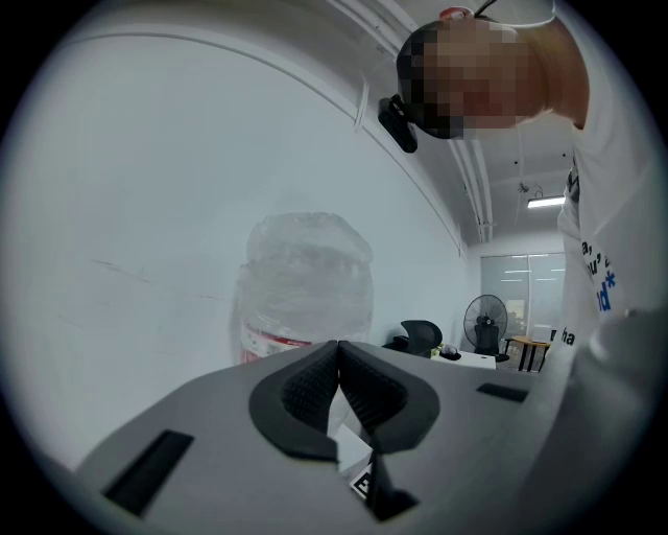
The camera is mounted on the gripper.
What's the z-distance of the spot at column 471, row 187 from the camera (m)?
approximately 1.504m

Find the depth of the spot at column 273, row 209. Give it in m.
approximately 0.412m

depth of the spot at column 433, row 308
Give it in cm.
approximately 120.5cm

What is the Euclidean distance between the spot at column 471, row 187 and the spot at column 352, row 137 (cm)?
approximately 189.3cm

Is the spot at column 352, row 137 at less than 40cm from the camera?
no

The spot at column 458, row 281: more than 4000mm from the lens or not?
no

